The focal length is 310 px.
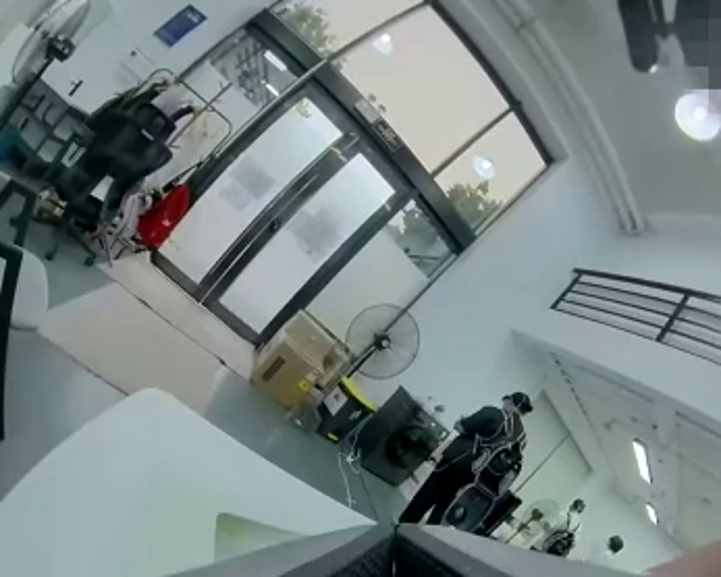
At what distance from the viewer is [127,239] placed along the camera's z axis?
2.562m

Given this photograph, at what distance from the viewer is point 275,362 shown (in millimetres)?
2557

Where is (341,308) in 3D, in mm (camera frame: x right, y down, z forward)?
(-205, 211, 3482)

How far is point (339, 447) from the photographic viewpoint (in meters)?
2.702

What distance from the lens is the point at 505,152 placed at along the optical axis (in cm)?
376.2

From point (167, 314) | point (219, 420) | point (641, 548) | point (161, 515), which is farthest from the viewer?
point (641, 548)

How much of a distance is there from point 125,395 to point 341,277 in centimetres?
244.2

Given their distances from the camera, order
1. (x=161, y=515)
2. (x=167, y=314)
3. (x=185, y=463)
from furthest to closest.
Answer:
1. (x=167, y=314)
2. (x=185, y=463)
3. (x=161, y=515)

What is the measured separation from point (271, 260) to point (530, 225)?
3.044m

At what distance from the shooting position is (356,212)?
3.438 meters

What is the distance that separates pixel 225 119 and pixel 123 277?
1.626 m

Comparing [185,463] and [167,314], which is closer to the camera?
[185,463]

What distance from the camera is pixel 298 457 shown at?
6.613ft

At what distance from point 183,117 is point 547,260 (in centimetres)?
414.7

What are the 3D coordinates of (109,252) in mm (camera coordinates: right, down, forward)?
(-2044, -403, 2314)

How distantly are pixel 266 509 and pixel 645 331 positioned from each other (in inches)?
144.03

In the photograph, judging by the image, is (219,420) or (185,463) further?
(219,420)

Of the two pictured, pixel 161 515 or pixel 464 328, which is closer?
pixel 161 515

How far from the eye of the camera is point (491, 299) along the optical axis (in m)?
3.640

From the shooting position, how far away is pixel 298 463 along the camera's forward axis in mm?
1943

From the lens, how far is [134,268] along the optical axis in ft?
8.386

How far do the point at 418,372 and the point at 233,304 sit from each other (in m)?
2.178

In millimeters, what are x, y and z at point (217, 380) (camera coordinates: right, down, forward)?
(-1047, 623, 2113)
